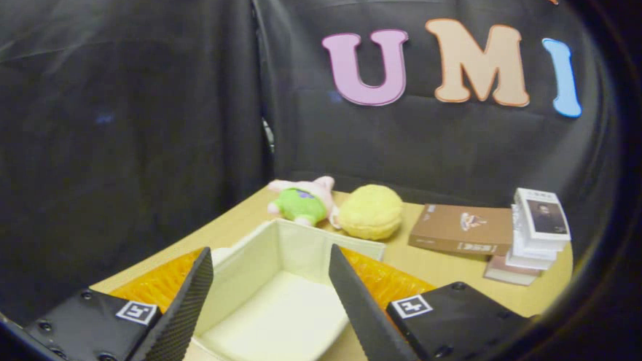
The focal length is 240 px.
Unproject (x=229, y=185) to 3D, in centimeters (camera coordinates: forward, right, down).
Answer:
(89.3, -35.8, 2.8)

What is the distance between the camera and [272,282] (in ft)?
1.390

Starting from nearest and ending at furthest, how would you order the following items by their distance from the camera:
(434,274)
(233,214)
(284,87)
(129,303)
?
(129,303)
(434,274)
(233,214)
(284,87)

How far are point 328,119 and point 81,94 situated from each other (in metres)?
0.860

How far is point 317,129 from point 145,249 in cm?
83.2

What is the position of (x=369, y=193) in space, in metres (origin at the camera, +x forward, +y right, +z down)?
(0.602, 0.124, 0.039)

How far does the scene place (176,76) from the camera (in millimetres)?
561

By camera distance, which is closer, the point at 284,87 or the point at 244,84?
the point at 244,84

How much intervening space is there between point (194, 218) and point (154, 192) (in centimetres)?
19.5

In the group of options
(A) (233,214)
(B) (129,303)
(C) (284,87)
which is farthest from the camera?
(C) (284,87)

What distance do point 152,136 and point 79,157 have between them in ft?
0.780

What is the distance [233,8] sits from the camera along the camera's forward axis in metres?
0.682

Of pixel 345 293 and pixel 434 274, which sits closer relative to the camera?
pixel 345 293

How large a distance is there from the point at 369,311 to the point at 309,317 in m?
0.348

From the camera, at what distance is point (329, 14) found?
0.736 meters

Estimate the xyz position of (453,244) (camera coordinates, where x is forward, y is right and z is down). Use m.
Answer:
(0.477, 0.314, 0.174)

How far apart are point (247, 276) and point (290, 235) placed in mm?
109

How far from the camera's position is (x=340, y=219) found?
58.1 cm

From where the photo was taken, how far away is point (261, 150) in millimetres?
998

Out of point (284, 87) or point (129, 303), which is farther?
point (284, 87)

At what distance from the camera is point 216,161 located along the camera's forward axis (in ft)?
2.583

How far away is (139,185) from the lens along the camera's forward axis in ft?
1.748

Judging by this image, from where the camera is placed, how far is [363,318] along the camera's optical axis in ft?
0.293
